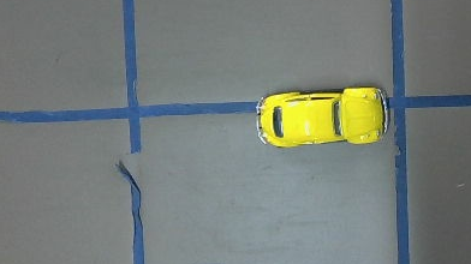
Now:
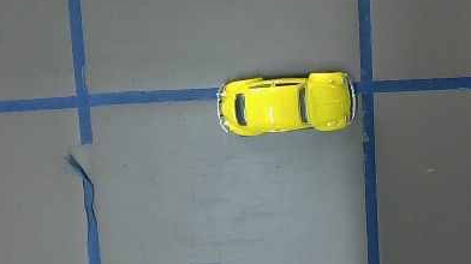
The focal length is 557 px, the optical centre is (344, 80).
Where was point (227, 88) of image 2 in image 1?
[266, 101]
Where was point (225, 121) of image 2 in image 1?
[263, 133]
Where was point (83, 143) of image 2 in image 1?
[132, 151]
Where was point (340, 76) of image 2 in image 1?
[373, 91]
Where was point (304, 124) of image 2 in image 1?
[338, 137]
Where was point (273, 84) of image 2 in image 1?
[309, 98]
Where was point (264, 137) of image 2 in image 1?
[300, 149]
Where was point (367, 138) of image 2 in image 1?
[398, 152]
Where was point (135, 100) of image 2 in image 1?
[181, 111]
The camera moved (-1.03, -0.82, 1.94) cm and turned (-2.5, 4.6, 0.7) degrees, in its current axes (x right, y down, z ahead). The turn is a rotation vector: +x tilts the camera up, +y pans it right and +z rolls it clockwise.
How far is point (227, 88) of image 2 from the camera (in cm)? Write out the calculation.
Same point in image 1: (266, 101)
Lens distortion: small
Corrected for the turn = (266, 101) rotated by (2.5, -4.6, -0.7) degrees = (220, 78)
Parallax in y = 78 - 88 = -10 px
Pixels from centre = 78 - 80 = -2 px
Depth = (focal length * move down - pixels from centre * move ahead) / parallax = (557 * (-0.82) - (-2) * 1.94) / (-10) = (-456.74 - (-3.88)) / (-10) = -452.86 / (-10) = 45.3 cm
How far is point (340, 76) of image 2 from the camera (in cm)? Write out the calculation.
Same point in image 1: (373, 91)
Lens distortion: small
Corrected for the turn = (373, 91) rotated by (2.5, -4.6, -0.7) degrees = (328, 67)
Parallax in x = 328 - 340 = -12 px
Pixels from centre = 328 - 344 = -16 px
Depth = (focal length * move right - pixels from centre * move ahead) / parallax = (557 * (-1.03) - (-16) * 1.94) / (-12) = (-573.71 - (-31.04)) / (-12) = -542.67 / (-12) = 45.2 cm
